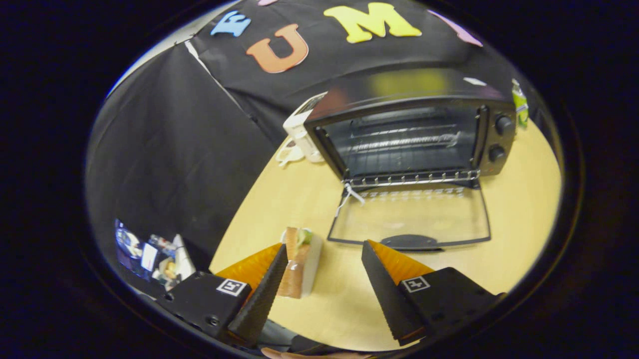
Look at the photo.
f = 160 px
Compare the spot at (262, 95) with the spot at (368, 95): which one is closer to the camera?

the spot at (368, 95)

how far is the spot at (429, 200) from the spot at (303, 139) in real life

about 32.5 centimetres

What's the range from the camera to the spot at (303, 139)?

about 39.4 centimetres

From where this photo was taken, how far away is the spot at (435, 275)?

about 6.2 centimetres

